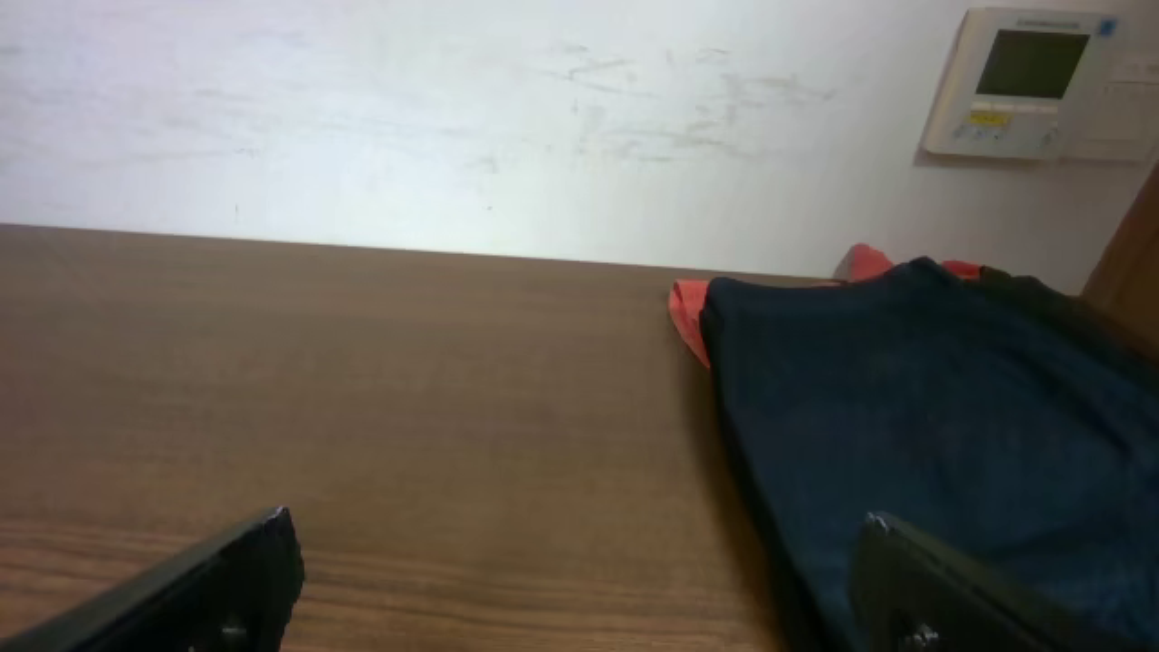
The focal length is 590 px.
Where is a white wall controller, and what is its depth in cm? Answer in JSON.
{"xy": [1029, 82], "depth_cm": 55.4}
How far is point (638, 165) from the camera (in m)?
0.60
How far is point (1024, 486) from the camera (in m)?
0.32
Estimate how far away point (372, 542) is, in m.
0.30
